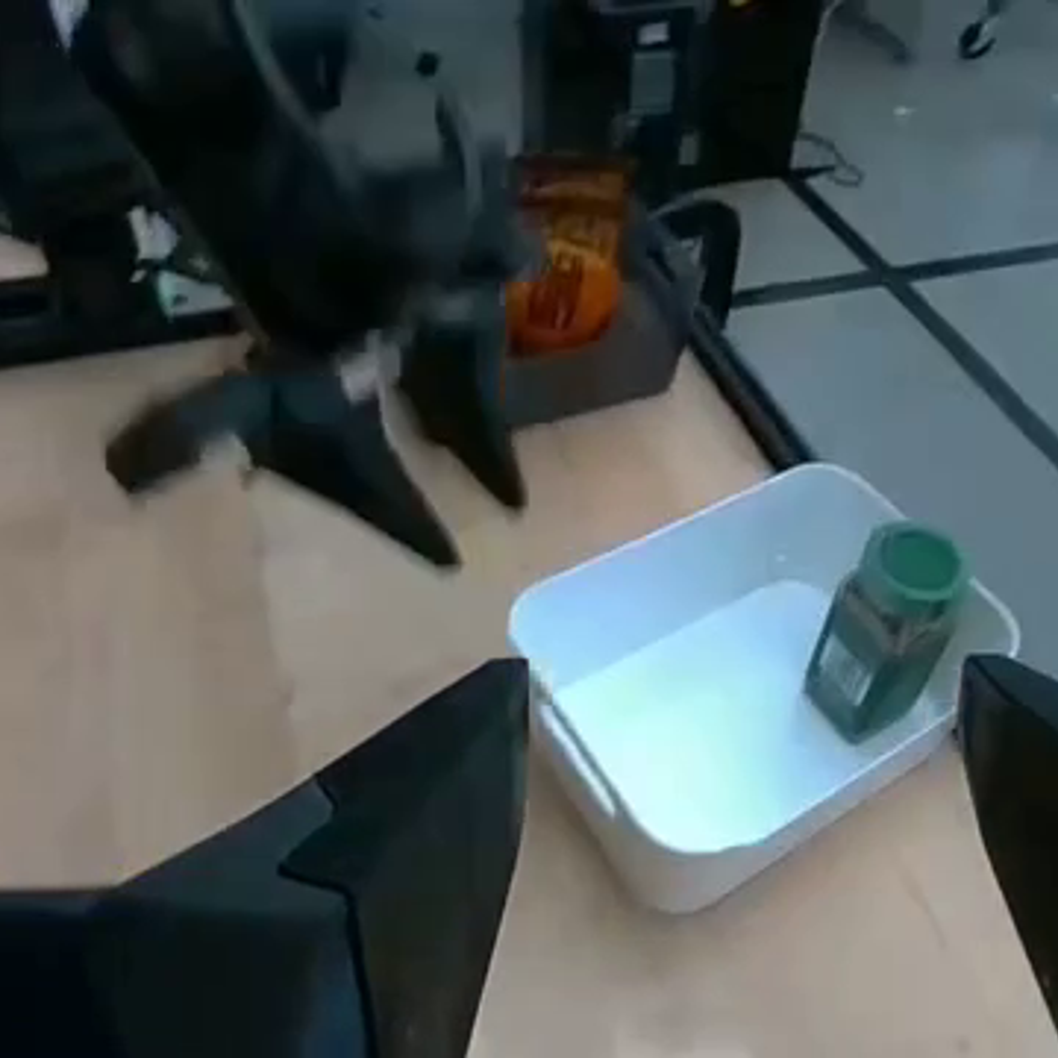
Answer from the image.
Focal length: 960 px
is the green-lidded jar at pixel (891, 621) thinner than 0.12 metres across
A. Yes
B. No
A
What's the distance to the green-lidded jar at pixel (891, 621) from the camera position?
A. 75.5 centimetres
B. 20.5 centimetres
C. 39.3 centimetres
C
